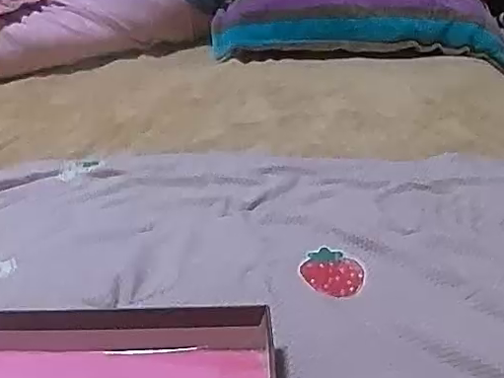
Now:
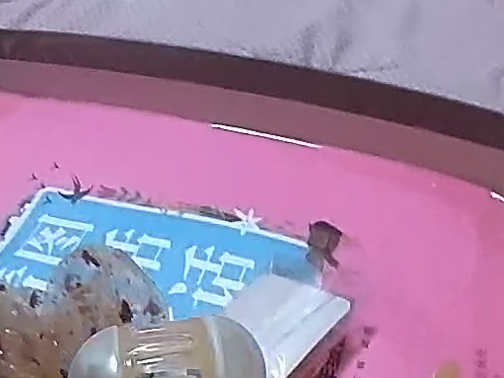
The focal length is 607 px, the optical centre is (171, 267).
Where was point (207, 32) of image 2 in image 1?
[54, 292]
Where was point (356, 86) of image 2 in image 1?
[134, 312]
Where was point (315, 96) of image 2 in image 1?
[113, 323]
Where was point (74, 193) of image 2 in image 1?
out of view
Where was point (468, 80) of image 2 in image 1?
[222, 283]
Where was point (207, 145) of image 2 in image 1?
[59, 364]
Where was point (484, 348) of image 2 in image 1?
out of view
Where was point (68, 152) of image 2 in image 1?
out of view
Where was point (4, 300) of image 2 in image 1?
out of view
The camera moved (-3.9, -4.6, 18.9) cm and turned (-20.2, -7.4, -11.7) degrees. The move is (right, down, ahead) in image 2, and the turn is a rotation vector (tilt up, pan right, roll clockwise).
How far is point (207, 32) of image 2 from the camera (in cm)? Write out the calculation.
Match in image 1: (54, 292)
Lens distortion: too large to triangulate
Depth by eye ≈ 31.9 cm
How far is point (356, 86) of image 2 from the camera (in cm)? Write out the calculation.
Match in image 1: (134, 312)
Lens distortion: too large to triangulate
Depth by eye ≈ 24.0 cm
